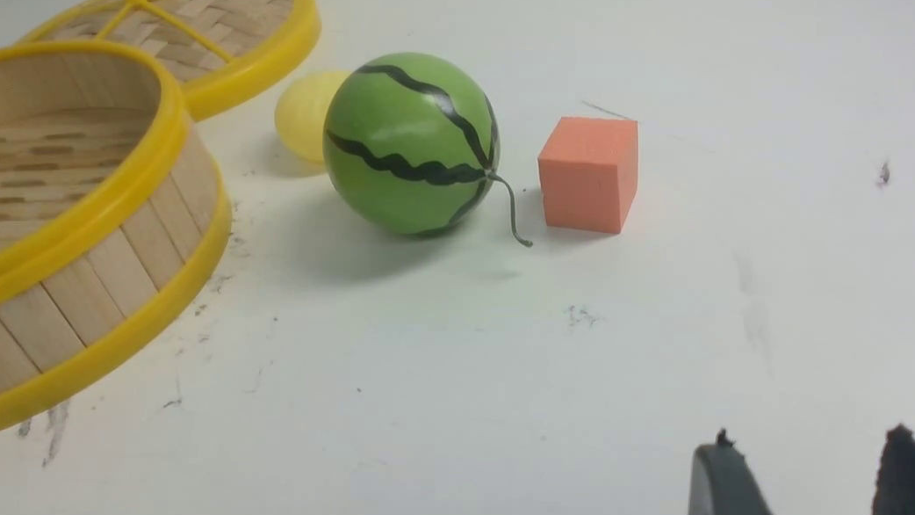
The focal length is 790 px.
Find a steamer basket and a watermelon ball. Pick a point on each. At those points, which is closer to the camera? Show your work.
Steamer basket: at (84, 105), depth ≈ 43.9 cm
Watermelon ball: at (412, 136), depth ≈ 31.7 cm
Depths: 31.7 < 43.9
Closer: watermelon ball
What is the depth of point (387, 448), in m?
0.28
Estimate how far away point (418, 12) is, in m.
0.56
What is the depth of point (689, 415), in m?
0.27
